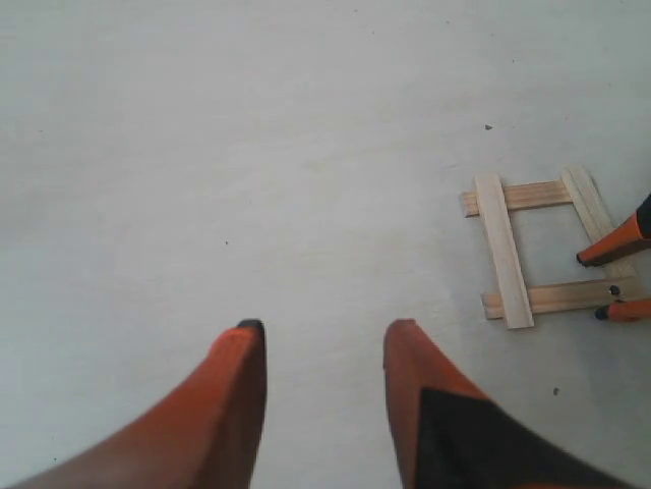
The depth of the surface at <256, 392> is 106 millimeters.
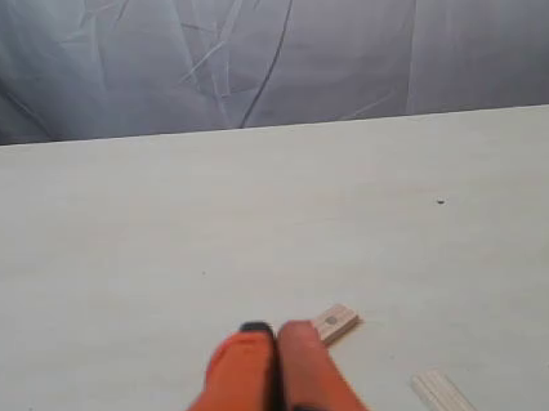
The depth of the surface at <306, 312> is 437 millimeters.
